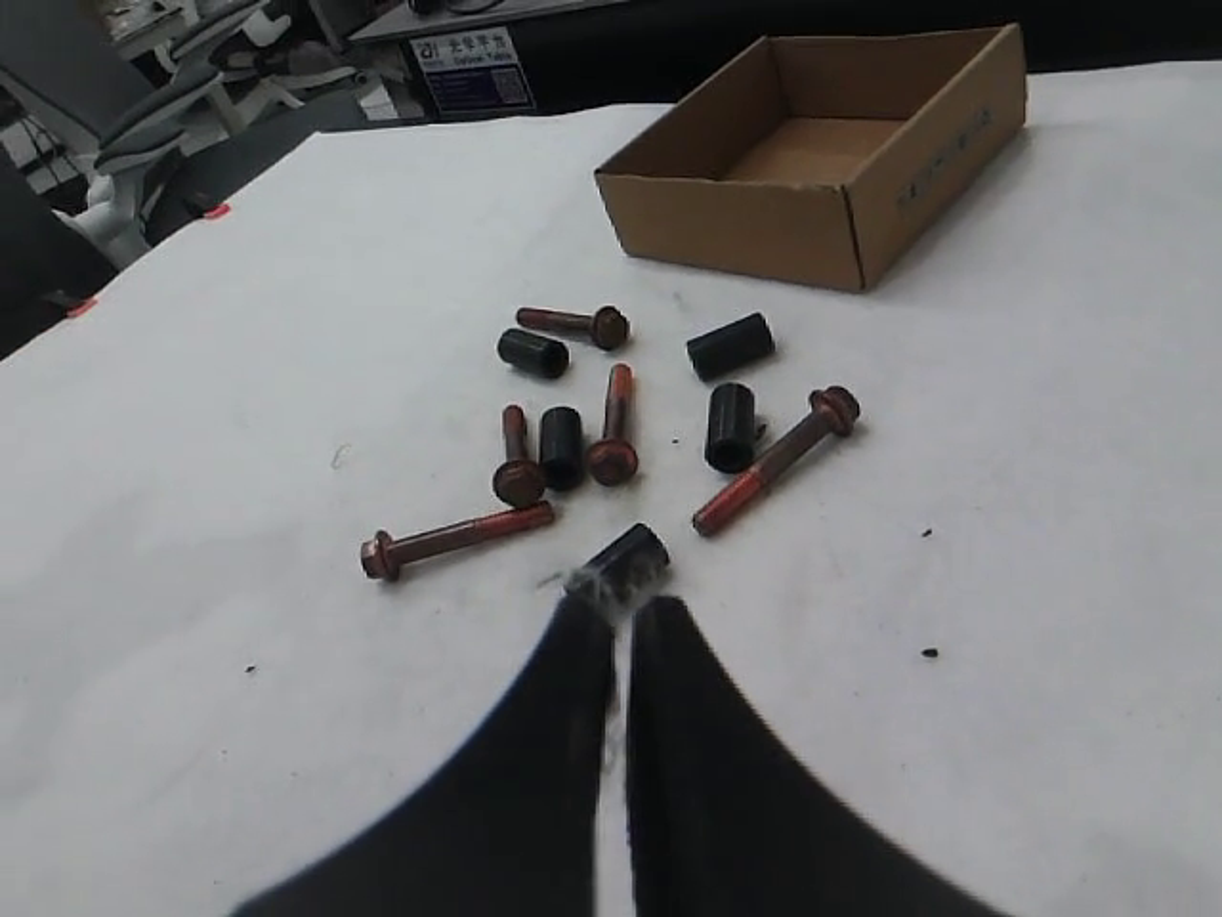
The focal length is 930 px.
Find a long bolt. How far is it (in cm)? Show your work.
Location: (833, 409)
Endpoints: (717, 532), (849, 394)
Span in pixels = √((849 - 717)² + (532 - 394)²) = 191 px
True span ≈ 7.0 cm
Distance = focal length · true span / span in pixels = 930 · 7.0 / 191 = 34.1 cm
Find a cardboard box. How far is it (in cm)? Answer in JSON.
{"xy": [812, 157], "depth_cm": 51.9}
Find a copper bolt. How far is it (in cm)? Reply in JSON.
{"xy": [520, 482], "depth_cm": 35.7}
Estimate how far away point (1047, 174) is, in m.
0.435
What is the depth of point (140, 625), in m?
0.398
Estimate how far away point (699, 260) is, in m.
0.467
